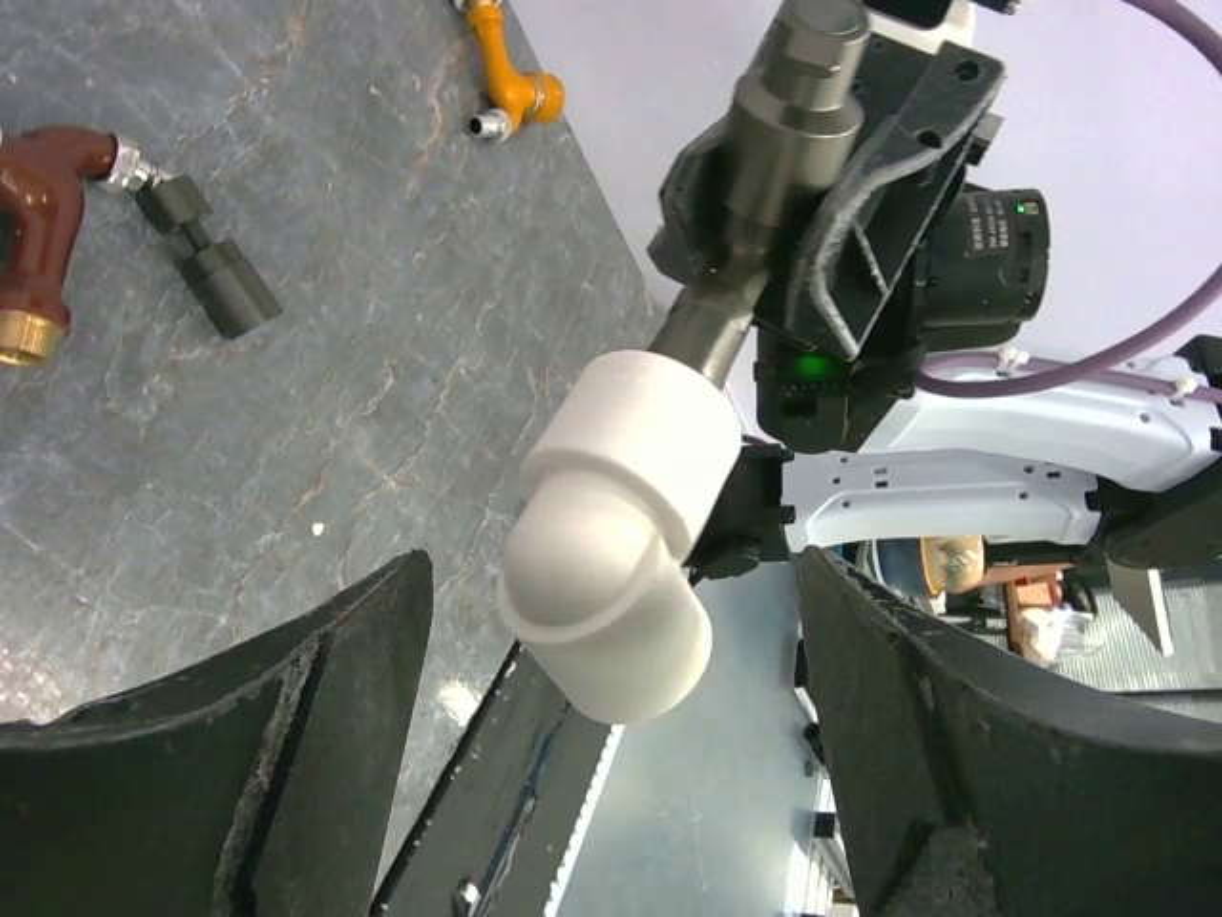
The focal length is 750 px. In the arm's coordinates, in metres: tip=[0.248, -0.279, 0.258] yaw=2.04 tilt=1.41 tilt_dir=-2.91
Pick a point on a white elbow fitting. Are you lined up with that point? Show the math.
White elbow fitting: at (615, 516)
Spot straight below the gripper: (78, 660)
Offset right in the picture ≈ -0.019 m (measured in the arm's xy plane; from this camera angle, the point appears right of the landing spot)
Offset up in the picture ≈ 0.001 m
Picture right, in the arm's axes = (cos(yaw), sin(yaw)) = (cos(2.04), sin(2.04)) = (-0.452, 0.892)
Picture up, in the arm's axes = (-sin(yaw), cos(yaw)) = (-0.892, -0.452)
Move = offset right · picture right + offset up · picture up = -0.019 · (-0.452, 0.892) + 0.001 · (-0.892, -0.452) = (0.008, -0.017) m
Target = tip + move = (0.248, -0.279) + (0.008, -0.017) = (0.256, -0.296) m
Distance to move = √(0.008² + (-0.017)²) = 0.019 m
Lined up (within 0.02 m)? 0.019 < 0.02, so yes
